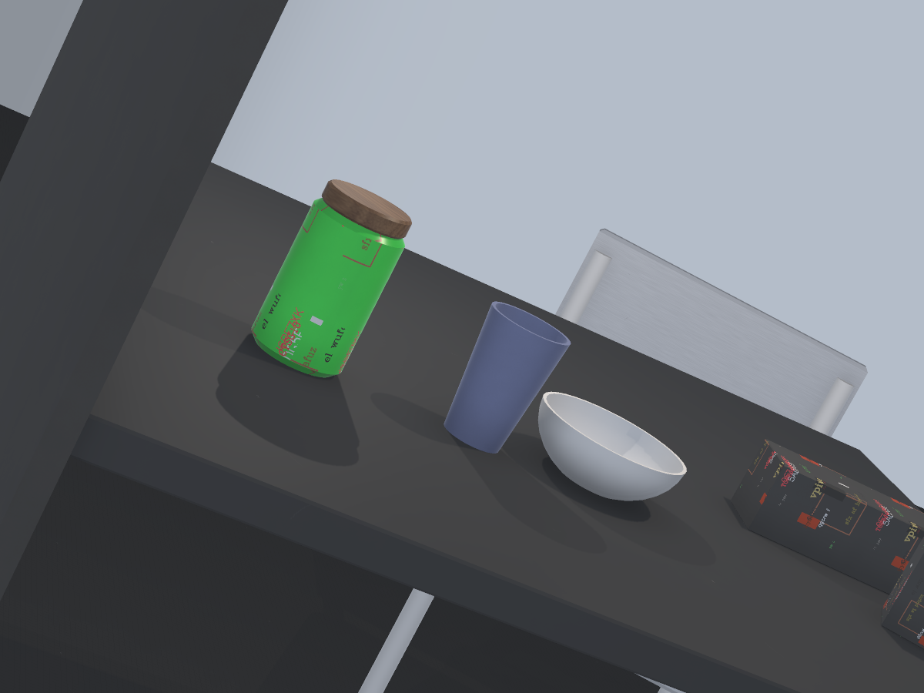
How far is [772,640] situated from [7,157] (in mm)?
4085

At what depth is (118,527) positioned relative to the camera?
3347mm

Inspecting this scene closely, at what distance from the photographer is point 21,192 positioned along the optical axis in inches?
72.67

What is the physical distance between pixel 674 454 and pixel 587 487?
0.095 meters

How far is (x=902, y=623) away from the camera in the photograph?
5.455ft

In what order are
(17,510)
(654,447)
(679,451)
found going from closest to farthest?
(17,510) → (654,447) → (679,451)

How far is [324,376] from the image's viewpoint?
1.547m

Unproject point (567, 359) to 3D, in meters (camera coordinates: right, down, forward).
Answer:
(0.106, 0.013, 2.045)

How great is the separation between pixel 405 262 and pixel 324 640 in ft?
4.463

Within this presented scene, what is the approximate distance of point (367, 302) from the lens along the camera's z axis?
1533 millimetres

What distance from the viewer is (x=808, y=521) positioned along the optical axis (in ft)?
5.748

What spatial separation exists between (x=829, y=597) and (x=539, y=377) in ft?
1.059

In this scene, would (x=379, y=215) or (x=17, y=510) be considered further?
(x=379, y=215)

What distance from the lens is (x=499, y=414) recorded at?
1.564 m

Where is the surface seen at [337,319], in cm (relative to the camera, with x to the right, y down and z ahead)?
(-9.3, -2.0, 152.3)

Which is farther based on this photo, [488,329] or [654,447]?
[654,447]

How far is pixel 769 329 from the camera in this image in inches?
111.43

